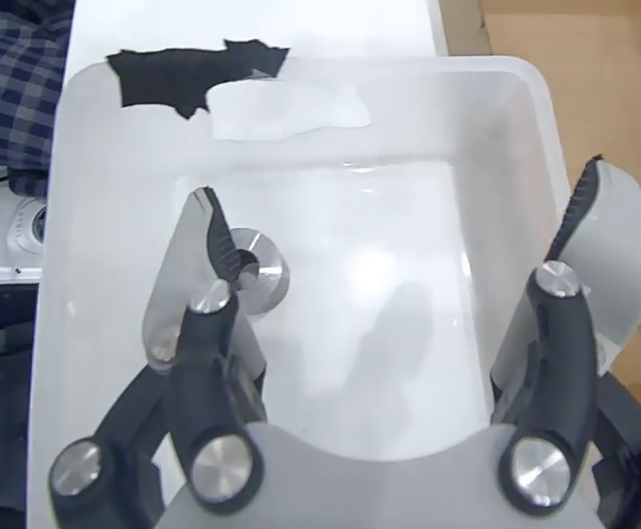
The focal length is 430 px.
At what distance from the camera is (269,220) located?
257mm

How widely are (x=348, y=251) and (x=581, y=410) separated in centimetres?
19.3

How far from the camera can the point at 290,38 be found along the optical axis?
27.5 cm

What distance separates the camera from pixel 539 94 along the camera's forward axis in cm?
16.2

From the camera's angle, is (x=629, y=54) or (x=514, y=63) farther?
(x=629, y=54)

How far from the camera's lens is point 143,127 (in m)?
0.20

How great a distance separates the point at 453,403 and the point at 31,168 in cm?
42.3

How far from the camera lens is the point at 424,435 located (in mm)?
242

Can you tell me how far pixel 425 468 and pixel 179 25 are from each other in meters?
0.31

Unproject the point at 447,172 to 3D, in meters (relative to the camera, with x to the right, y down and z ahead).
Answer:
(0.078, -0.057, 0.257)

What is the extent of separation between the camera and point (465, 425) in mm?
241

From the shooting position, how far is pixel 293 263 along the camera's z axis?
0.26 metres

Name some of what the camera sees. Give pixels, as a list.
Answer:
- clear tray (293, 70)

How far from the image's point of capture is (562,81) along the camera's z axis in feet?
0.86

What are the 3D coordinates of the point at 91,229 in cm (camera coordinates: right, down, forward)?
(-9.1, -1.5, 18.7)

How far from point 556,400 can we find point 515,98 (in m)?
0.15

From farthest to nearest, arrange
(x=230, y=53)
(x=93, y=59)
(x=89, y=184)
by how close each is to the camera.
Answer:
(x=93, y=59) → (x=89, y=184) → (x=230, y=53)

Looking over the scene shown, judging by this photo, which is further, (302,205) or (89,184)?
(302,205)
